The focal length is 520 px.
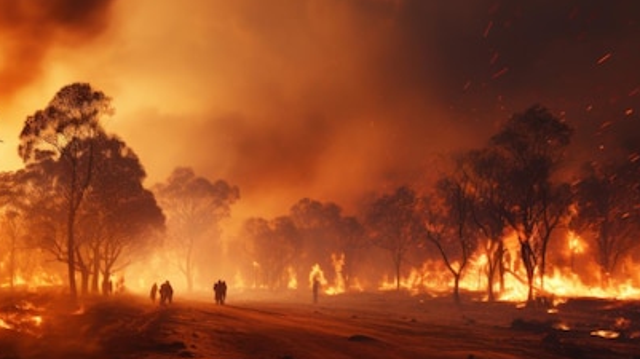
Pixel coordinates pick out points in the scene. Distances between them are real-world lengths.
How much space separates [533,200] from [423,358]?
3814 centimetres

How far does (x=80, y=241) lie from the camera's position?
54.0 metres

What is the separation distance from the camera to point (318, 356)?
20.9m

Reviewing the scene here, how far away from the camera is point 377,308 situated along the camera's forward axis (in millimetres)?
61270

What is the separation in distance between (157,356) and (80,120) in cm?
3022

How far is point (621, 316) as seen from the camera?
42332 millimetres

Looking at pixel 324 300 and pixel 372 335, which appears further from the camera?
pixel 324 300

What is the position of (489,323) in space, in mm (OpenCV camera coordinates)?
(14414, 12211, 43059)

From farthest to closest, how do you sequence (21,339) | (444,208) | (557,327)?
(444,208) → (557,327) → (21,339)

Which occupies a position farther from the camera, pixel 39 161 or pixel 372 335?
pixel 39 161

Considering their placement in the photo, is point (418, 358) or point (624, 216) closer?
point (418, 358)

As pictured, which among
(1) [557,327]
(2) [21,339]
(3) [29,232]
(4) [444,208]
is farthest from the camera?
(4) [444,208]

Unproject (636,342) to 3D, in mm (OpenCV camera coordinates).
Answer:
(18771, 9658, 29534)

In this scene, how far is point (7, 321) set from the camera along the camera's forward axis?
2491cm

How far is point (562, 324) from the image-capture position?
3780 cm

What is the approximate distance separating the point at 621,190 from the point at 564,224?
9141 millimetres

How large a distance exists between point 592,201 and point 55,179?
206 ft

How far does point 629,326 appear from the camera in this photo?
121 ft

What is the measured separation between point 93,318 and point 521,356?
70.5ft

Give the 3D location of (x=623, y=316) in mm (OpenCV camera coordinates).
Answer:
(25715, 11624, 42294)

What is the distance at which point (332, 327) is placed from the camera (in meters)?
30.2

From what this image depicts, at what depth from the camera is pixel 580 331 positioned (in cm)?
3464

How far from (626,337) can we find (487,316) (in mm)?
18164
